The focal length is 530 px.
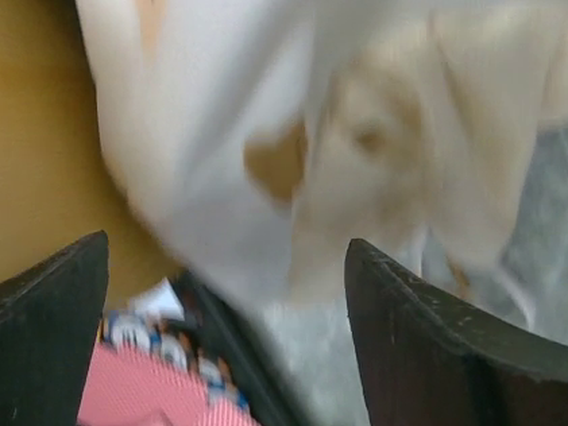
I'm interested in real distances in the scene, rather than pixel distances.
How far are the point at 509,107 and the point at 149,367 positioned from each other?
264 mm

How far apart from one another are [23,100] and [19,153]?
0.071 ft

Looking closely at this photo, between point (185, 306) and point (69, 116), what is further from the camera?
point (185, 306)

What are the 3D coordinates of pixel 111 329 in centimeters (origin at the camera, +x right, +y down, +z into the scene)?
(-10.9, 7.4, 33.1)

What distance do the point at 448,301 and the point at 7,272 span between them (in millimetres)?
103

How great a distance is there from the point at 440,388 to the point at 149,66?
106 millimetres

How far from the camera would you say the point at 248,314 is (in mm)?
338

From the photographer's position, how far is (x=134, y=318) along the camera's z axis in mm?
326

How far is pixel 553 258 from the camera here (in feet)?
1.007

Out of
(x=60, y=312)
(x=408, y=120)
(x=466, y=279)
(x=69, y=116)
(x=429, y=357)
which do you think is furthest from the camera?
(x=466, y=279)

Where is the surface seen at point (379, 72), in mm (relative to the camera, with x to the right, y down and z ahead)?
(26, -39, 144)

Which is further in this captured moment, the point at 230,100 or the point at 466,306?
the point at 230,100

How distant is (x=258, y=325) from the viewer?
0.340 metres

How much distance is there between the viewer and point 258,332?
0.340 m

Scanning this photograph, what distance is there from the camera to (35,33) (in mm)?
179

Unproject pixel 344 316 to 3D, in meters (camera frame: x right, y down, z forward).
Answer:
(0.037, 0.063, 0.331)

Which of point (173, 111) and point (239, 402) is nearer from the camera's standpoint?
point (173, 111)

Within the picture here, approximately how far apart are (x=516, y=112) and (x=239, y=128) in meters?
0.080

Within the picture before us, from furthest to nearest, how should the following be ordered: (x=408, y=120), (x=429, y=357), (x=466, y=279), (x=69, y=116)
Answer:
(x=466, y=279) → (x=69, y=116) → (x=408, y=120) → (x=429, y=357)

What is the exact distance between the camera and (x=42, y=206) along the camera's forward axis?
148 mm

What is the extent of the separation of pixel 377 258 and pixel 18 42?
0.138 meters

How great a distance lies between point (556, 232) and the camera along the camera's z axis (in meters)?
0.304

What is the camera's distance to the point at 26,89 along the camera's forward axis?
0.532 ft
